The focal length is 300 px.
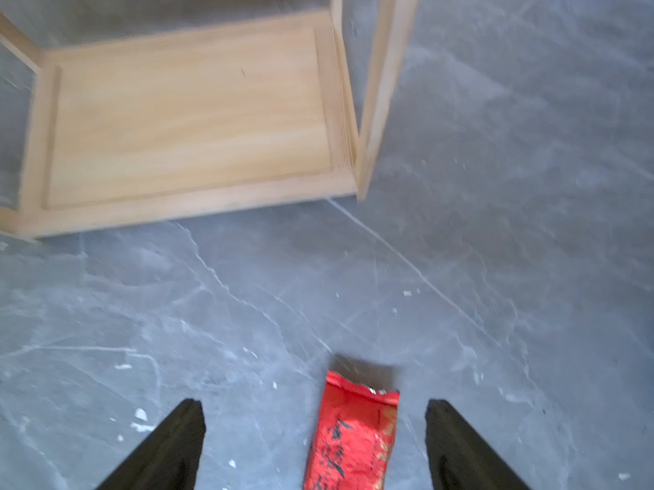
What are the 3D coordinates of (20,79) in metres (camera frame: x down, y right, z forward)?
(-0.165, -0.330, 0.306)

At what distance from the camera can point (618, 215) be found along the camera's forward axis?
0.920 ft

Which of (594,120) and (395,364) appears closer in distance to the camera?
(395,364)

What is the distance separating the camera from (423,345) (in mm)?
253

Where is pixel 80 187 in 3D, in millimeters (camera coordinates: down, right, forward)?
(-48, -219, 257)

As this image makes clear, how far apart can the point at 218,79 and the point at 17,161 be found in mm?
217

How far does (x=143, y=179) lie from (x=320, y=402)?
0.761ft

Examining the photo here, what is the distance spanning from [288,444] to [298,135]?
0.238 meters

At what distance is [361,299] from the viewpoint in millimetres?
261

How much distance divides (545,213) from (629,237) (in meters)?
0.069

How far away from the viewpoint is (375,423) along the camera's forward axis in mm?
218

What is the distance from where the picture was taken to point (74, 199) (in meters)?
0.254

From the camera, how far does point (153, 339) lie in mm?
250

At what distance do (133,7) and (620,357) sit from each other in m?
0.563

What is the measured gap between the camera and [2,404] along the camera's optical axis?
236mm

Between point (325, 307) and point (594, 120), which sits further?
point (594, 120)

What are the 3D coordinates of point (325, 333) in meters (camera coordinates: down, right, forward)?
(0.068, -0.002, 0.254)

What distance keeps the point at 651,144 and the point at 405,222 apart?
0.237 metres

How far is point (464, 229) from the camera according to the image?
27.6 centimetres

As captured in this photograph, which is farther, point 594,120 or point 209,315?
point 594,120

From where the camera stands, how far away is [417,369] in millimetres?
249
